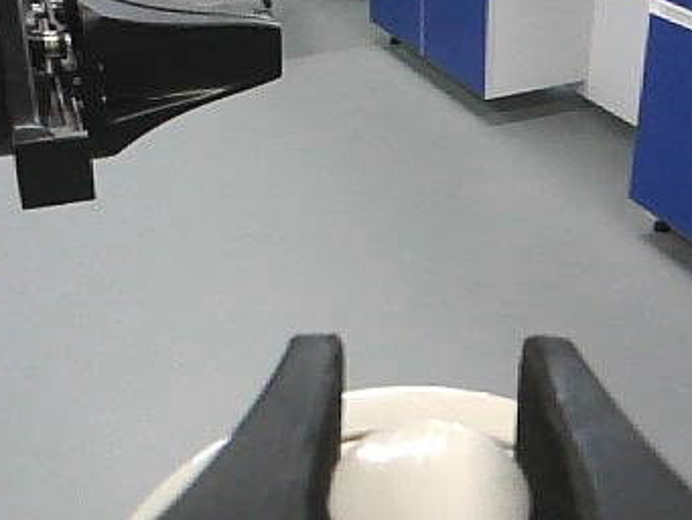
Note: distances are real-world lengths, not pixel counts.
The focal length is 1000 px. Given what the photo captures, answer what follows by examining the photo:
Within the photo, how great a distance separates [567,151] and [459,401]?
96.81 inches

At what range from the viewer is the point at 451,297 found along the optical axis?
1.972 meters

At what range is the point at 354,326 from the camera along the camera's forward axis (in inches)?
74.84

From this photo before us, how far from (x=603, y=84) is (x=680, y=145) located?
2.607 feet

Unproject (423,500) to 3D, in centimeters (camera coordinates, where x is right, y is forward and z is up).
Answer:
(0.8, 11.1, -2.6)

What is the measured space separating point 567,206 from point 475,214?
218 mm

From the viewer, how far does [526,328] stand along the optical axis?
1.879 meters

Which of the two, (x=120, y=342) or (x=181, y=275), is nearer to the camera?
(x=120, y=342)

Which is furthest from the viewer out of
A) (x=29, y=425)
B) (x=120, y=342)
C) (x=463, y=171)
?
(x=463, y=171)

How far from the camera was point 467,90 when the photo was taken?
2.928 meters

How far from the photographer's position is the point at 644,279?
2.012m

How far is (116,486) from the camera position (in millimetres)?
1562

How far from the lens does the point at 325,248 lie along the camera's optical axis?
215.7cm

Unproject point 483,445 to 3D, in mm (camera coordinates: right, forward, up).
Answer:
(16, 120, -22)

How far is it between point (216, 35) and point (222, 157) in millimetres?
2217

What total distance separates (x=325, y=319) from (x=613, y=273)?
604 millimetres

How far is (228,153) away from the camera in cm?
259.0

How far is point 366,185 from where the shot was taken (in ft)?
7.893

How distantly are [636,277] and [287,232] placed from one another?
75.5 cm

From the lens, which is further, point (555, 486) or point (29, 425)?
point (29, 425)

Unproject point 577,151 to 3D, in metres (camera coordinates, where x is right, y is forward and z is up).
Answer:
(0.594, 2.537, 0.277)

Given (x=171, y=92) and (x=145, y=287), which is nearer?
(x=171, y=92)

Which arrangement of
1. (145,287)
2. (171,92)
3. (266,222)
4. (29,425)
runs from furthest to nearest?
(266,222), (145,287), (29,425), (171,92)
